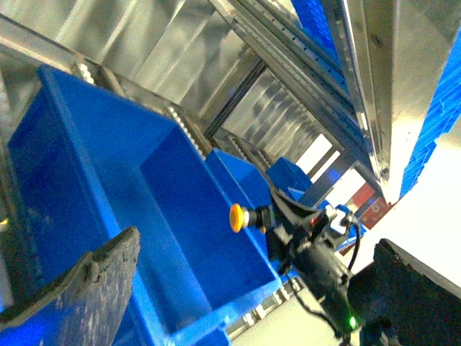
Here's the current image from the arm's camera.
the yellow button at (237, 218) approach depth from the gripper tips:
23.4 cm
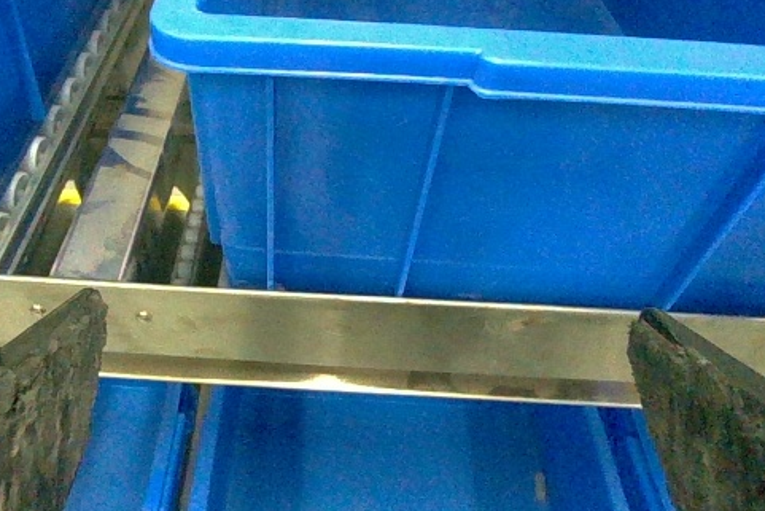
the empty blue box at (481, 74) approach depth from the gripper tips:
12.3 cm
